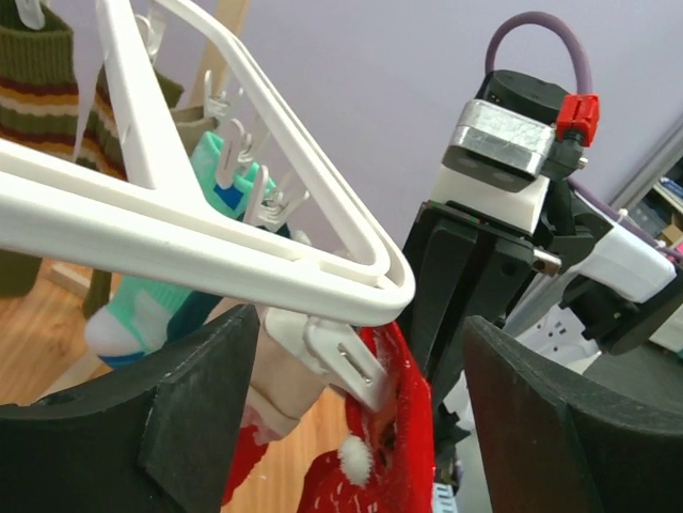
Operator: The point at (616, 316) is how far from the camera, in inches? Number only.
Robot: 19.3
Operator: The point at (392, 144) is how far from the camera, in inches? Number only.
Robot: 27.9
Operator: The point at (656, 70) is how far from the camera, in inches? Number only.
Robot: 25.6
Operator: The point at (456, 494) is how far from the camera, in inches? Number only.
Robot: 26.5
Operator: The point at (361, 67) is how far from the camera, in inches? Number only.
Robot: 25.1
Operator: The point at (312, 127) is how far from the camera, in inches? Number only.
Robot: 27.0
